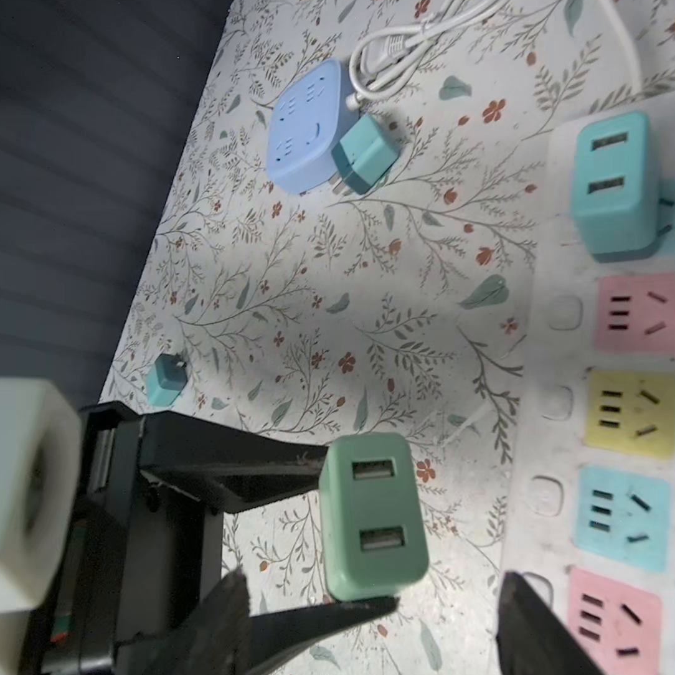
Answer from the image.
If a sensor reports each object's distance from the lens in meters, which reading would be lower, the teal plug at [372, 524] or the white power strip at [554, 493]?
the teal plug

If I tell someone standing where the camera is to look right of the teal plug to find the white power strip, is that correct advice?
yes

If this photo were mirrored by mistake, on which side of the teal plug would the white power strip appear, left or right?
left

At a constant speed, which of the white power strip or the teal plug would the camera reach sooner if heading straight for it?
the teal plug

